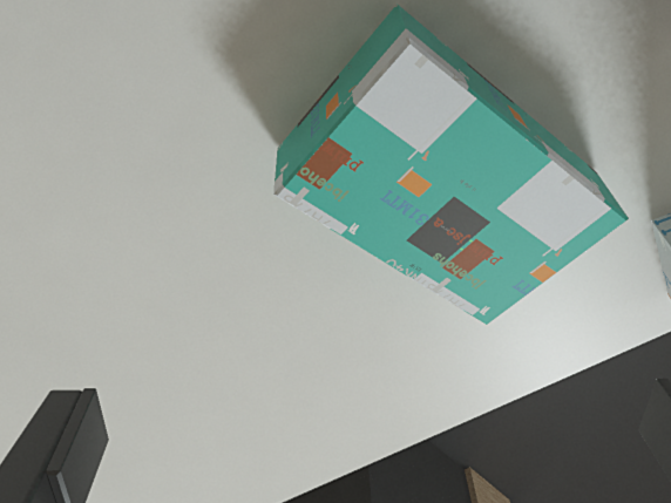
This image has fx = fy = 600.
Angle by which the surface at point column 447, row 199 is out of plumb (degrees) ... 90°
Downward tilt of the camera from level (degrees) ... 50°
